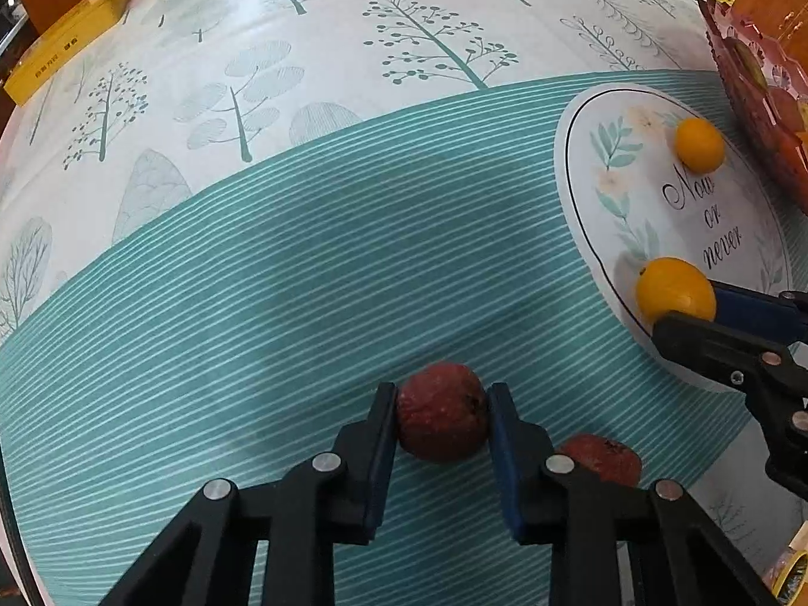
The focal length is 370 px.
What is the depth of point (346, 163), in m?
0.152
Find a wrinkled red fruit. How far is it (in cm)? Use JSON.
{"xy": [440, 408], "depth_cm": 10.1}
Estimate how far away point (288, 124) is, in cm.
15.5
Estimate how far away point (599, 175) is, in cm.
16.4
